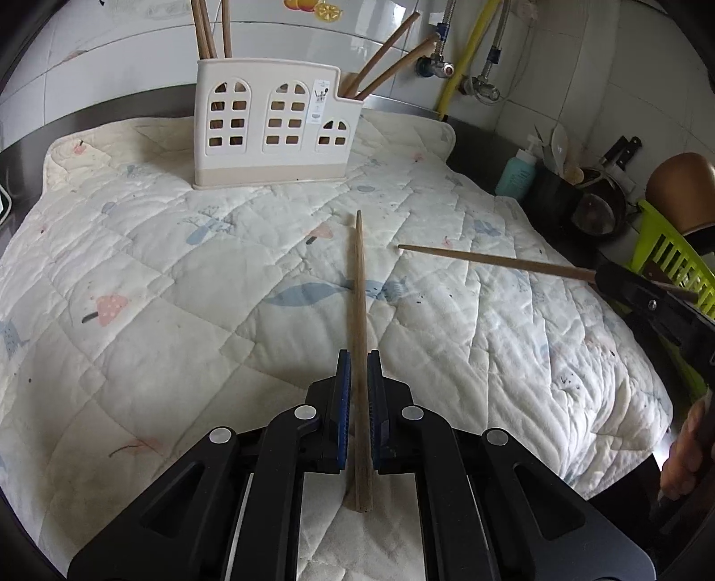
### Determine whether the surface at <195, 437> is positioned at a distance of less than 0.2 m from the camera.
yes

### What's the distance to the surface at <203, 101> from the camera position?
approx. 18.7 cm

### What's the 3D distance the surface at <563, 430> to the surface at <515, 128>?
approx. 67.0 cm

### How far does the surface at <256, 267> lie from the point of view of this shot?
approx. 18.0 cm

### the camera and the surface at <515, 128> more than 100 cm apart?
no

